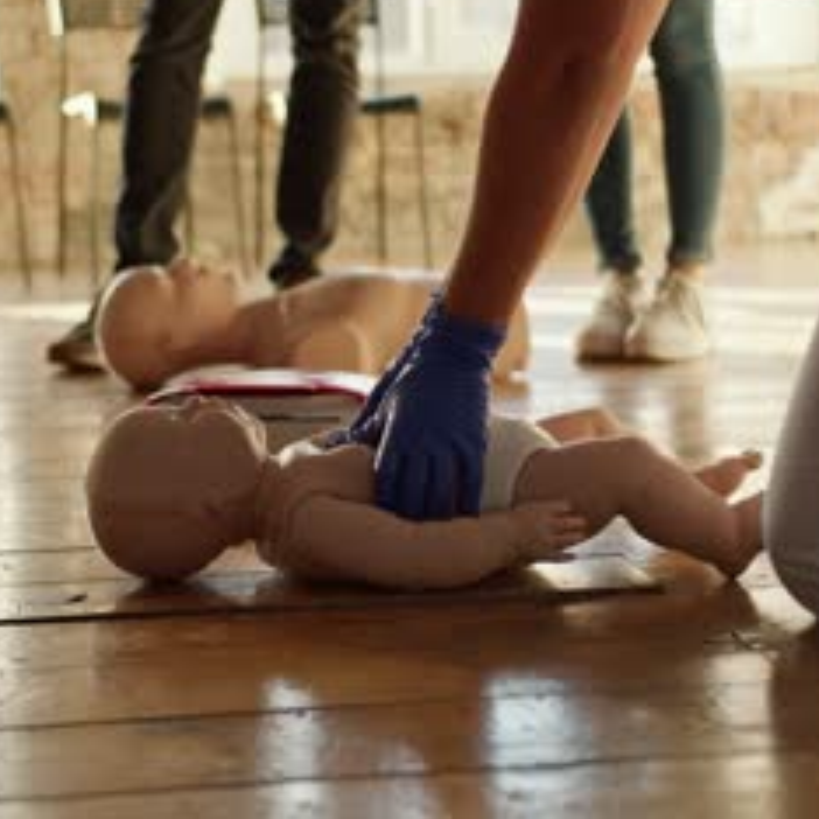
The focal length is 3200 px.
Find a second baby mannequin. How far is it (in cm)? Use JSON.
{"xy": [267, 327], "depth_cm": 367.2}
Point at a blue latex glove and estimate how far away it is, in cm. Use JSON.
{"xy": [435, 421], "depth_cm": 258.6}
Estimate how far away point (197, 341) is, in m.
3.75
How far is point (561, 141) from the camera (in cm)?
259.8
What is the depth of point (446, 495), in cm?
259.0
